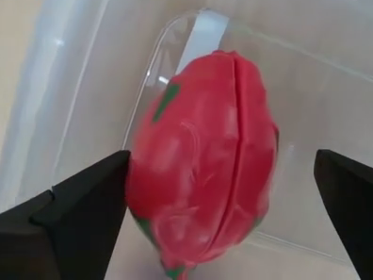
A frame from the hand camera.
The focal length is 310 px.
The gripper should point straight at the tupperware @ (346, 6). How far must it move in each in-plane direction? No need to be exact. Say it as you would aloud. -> right by five centimetres and up by five centimetres
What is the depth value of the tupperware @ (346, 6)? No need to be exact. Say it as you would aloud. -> twelve centimetres
